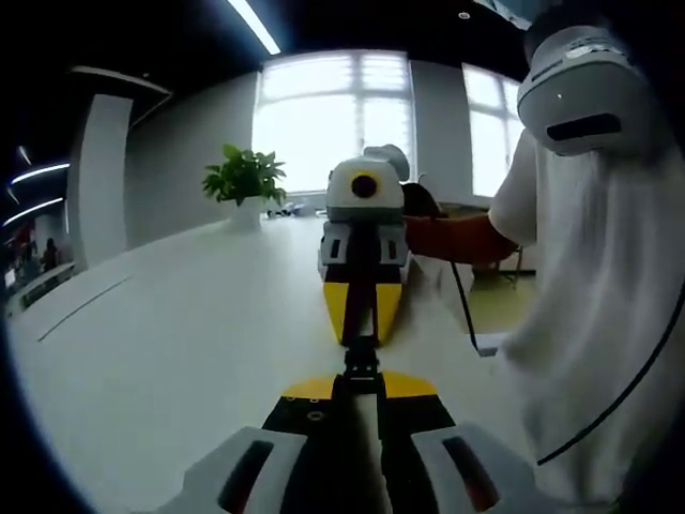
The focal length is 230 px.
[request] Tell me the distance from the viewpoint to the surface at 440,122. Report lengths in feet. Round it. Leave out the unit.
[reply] 6
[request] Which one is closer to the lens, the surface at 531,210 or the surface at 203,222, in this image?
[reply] surface at 531,210
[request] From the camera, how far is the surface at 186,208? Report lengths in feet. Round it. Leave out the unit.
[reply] 7
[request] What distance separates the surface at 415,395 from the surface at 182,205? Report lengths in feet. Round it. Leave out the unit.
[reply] 10
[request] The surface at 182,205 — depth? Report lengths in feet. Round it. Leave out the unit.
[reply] 7
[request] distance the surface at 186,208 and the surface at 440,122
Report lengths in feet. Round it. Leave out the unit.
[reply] 10
